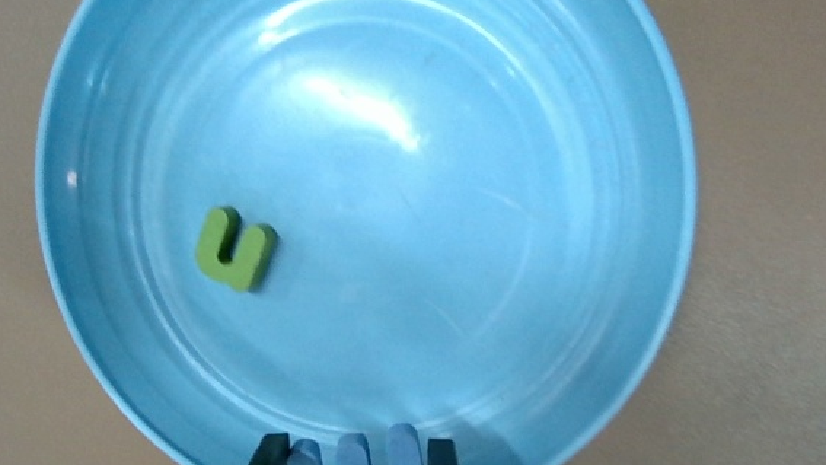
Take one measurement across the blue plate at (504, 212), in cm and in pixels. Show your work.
True size ≈ 19.7 cm
Edge pixels: (37, 208), (695, 208)
Size in pixels = 695 - 37 = 658 px
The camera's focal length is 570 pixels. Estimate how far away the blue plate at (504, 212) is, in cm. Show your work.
Depth = focal length × true size / size in pixels = 570 × 19.7 / 658 = 17.1 cm
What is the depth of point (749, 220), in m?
0.17
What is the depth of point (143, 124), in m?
0.19
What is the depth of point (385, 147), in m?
0.18
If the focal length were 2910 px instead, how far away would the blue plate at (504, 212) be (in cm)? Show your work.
Depth = focal length × true size / size in pixels = 2910 × 19.7 / 658 = 87.1 cm
